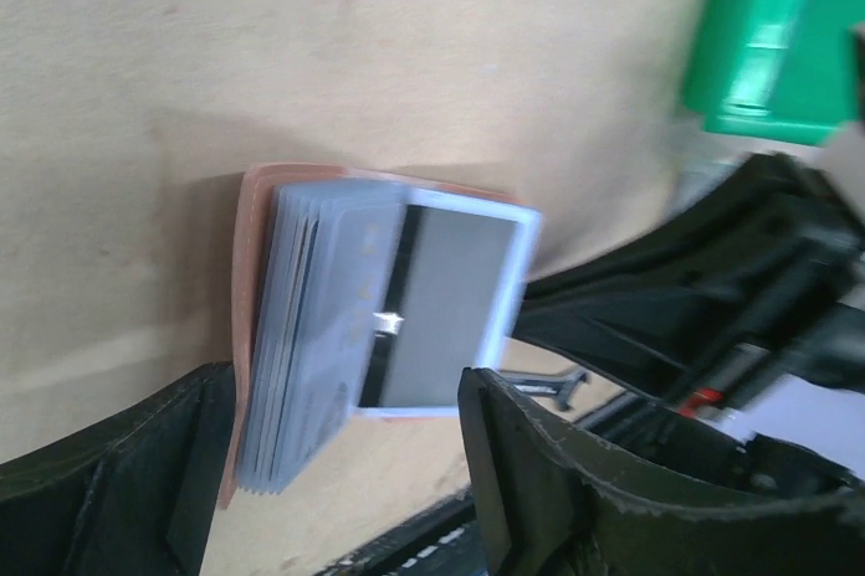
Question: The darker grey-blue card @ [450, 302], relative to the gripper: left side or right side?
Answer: right

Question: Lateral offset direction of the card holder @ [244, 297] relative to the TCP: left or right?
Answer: left

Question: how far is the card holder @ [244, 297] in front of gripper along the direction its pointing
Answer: approx. 0.7 inches

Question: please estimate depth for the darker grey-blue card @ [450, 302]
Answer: approx. 8.5 inches

